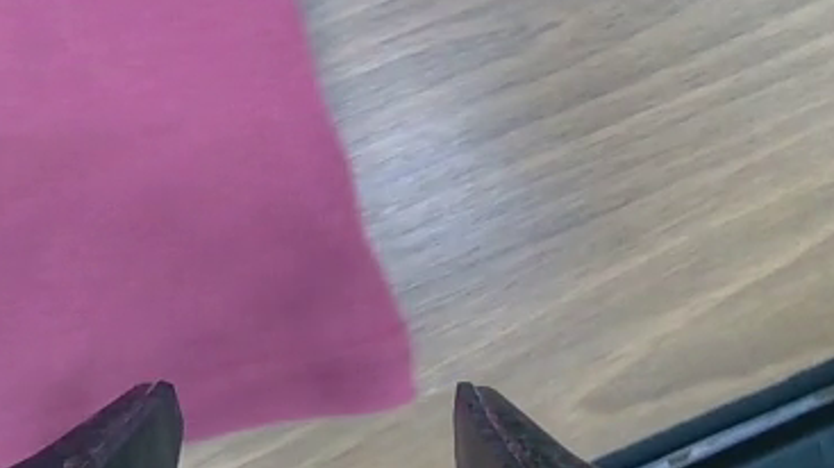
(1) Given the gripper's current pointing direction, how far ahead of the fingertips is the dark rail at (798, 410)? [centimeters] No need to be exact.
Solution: 5 cm.
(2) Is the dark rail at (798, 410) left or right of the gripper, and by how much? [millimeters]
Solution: Right 133 mm.
